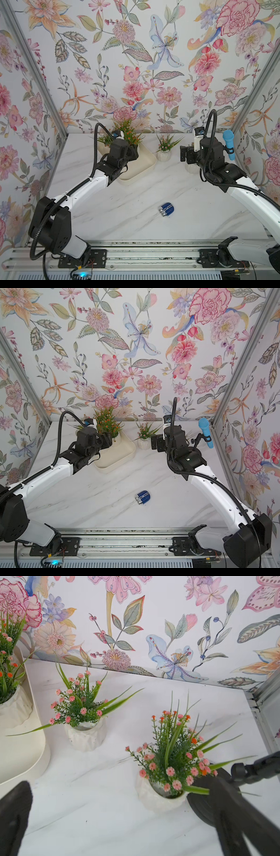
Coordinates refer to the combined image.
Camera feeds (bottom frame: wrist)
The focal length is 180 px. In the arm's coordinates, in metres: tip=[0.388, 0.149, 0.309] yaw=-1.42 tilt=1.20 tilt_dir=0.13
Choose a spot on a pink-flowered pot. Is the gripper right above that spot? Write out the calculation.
Pink-flowered pot: pixel (85, 733)
Going straight down, the gripper lands at: (108, 843)
Gap right in the picture ~ -0.053 m
Gap up in the picture ~ 0.152 m
Picture right, in the arm's axes = (cos(yaw), sin(yaw)) = (cos(-1.42), sin(-1.42)) = (0.150, -0.989)
Picture up, in the arm's axes = (-sin(yaw), cos(yaw)) = (0.989, 0.150)
Move = gap right * picture right + gap up * picture up = -0.053 * (0.150, -0.989) + 0.152 * (0.989, 0.150) = (0.142, 0.075) m
Target = tip + move = (0.388, 0.149) + (0.142, 0.075) = (0.530, 0.224) m
Length of the move = sqrt(0.142**2 + 0.075**2) = 0.161 m
Lined up (within 0.02 m)? 0.161 >= 0.02, so no
